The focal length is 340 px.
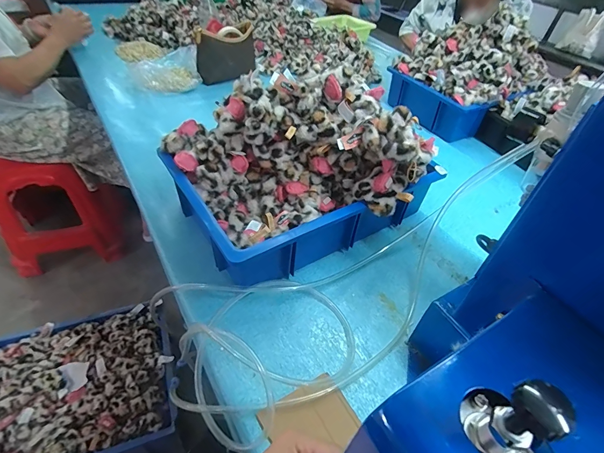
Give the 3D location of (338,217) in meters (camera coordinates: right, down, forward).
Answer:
(0.058, -0.014, 0.521)

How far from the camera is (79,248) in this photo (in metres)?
1.513

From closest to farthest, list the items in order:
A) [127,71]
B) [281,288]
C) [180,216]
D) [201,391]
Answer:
[201,391] → [281,288] → [180,216] → [127,71]

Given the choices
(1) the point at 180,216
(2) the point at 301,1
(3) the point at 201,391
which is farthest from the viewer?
(2) the point at 301,1

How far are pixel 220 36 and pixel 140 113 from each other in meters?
0.342

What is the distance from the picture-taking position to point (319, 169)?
570 millimetres

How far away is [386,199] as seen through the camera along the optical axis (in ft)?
1.772

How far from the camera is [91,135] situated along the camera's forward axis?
122.5 centimetres

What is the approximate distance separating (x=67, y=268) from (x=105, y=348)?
2.387 feet

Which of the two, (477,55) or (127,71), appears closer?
(477,55)

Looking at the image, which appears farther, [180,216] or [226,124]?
[180,216]

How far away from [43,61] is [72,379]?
930 millimetres

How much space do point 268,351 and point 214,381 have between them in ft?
0.253

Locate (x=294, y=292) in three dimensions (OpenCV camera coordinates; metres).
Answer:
(-0.010, 0.105, 0.545)

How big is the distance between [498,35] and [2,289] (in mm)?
2011

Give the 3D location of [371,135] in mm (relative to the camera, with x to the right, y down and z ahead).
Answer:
(102, -132, 490)

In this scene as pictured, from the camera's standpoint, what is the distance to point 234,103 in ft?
1.873

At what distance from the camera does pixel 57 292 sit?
1395mm

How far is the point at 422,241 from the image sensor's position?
0.643 metres

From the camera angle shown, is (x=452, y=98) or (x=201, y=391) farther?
(x=452, y=98)

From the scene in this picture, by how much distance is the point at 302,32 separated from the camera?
4.329 feet

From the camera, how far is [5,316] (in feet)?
4.582

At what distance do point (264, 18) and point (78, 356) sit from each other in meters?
1.348
